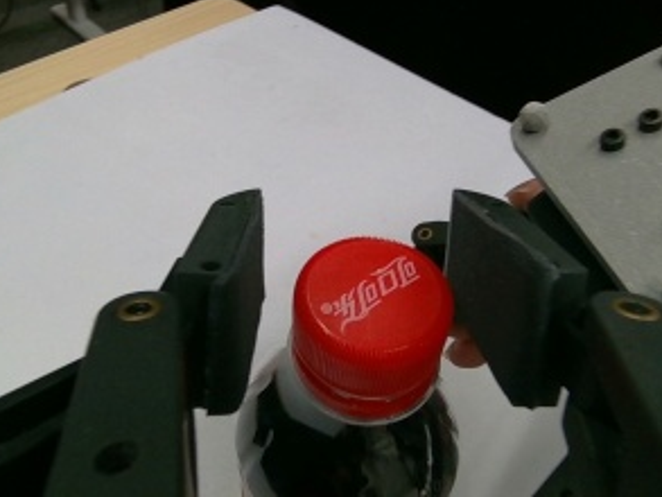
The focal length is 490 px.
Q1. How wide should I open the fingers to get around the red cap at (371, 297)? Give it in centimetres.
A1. Approximately 3.0 cm.

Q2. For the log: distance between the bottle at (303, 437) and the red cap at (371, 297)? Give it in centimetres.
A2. Approximately 4.1 cm.

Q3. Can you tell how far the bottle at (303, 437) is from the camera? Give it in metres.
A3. Approximately 0.117 m.

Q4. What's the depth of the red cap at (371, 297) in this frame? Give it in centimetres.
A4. Approximately 10.2 cm.

